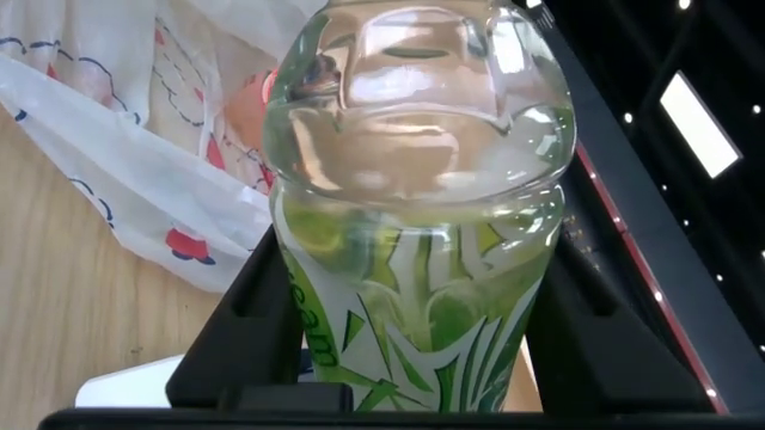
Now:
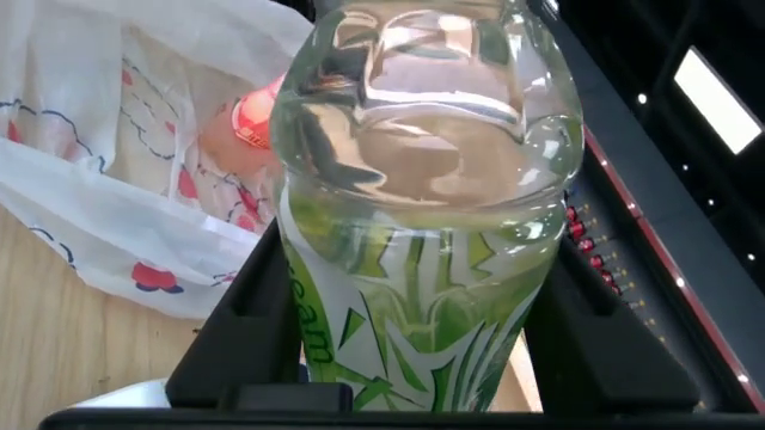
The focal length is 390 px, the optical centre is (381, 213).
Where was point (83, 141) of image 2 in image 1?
[118, 95]
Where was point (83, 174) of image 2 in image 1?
[126, 127]
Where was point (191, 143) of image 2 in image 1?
[218, 114]
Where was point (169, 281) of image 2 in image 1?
[202, 251]
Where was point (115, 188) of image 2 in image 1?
[157, 145]
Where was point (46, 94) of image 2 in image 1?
[83, 42]
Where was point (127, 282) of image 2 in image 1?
[161, 247]
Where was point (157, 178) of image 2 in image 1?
[187, 144]
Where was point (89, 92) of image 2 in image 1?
[123, 46]
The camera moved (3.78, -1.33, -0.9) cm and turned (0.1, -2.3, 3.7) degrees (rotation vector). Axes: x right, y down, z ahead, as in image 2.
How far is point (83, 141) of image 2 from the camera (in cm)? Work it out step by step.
In image 1: (118, 95)
Lens distortion: small
With the camera's turn undone = (118, 95) rotated by (-0.1, 2.3, -3.7) degrees = (134, 115)
Shift in x = 134 - 83 = 51 px
Pixels from centre = 134 - 381 = -247 px
Depth = (focal length · move right - pixels from centre · move ahead) / shift = (390 · 3.78 - (-247) · (-0.9)) / 51 = (1474.2 - 222.3) / 51 = 1251.9 / 51 = 24.5 cm
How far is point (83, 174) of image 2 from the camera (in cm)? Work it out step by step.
In image 1: (126, 127)
Lens distortion: small
With the camera's turn undone = (126, 127) rotated by (-0.1, 2.3, -3.7) degrees = (143, 146)
Shift in x = 143 - 83 = 60 px
Pixels from centre = 143 - 381 = -238 px
Depth = (focal length · move right - pixels from centre · move ahead) / shift = (390 · 3.78 - (-238) · (-0.9)) / 60 = (1474.2 - 214.2) / 60 = 1260 / 60 = 21.0 cm
